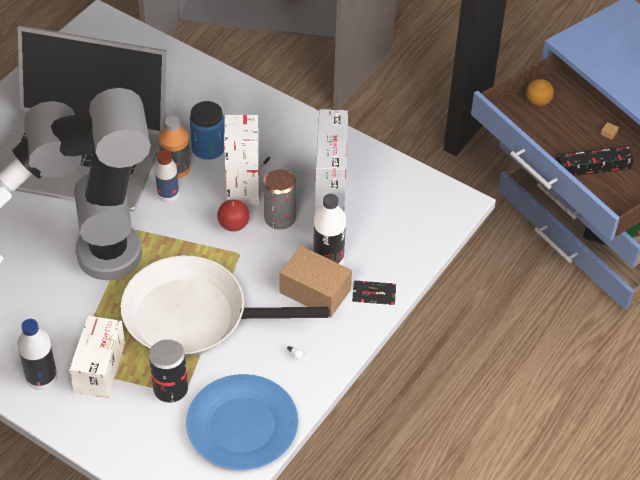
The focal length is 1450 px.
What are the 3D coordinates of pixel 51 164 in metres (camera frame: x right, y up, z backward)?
(-0.512, 0.144, -2.764)

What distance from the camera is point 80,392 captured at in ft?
8.99

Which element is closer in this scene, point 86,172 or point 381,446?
point 86,172

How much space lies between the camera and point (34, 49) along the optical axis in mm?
3107

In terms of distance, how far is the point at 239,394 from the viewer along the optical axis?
2743 millimetres

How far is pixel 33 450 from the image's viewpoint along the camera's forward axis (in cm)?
342.4

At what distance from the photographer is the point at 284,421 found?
8.862 ft

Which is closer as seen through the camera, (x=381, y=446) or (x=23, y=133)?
(x=23, y=133)

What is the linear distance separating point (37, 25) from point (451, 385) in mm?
1732

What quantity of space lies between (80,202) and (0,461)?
886 millimetres

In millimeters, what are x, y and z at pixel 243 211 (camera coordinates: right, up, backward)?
(-157, 58, -2966)

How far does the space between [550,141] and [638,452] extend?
30.55 inches

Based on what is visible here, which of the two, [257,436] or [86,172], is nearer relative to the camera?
[257,436]

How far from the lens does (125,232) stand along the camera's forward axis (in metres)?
2.83

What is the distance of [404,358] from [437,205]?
665 millimetres

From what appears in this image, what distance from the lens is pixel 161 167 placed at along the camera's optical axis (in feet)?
9.76

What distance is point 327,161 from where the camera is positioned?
9.328 feet
